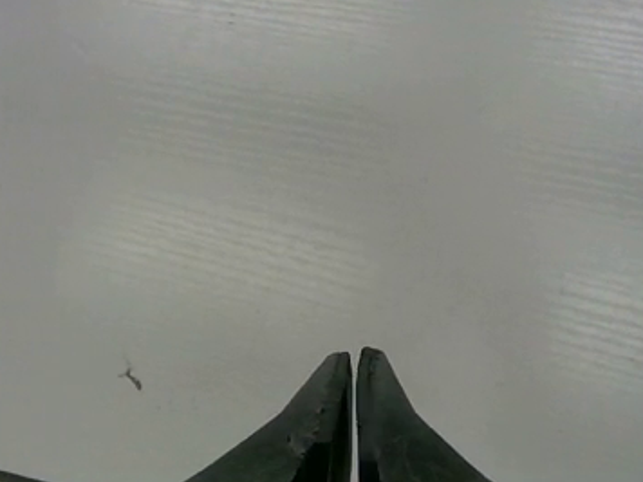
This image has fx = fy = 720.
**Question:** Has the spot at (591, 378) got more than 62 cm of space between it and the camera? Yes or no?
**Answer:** No

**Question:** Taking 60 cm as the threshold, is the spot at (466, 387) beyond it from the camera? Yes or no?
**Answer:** No

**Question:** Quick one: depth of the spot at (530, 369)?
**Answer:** About 31.2 cm from the camera.

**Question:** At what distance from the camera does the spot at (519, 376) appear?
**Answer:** About 31.3 cm.

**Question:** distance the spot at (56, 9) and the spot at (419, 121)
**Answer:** About 16.7 cm.

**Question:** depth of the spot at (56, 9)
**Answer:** Approximately 32.6 cm.

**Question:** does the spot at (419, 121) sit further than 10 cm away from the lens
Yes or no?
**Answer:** Yes

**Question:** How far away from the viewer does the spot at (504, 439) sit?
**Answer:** Approximately 32.1 cm.

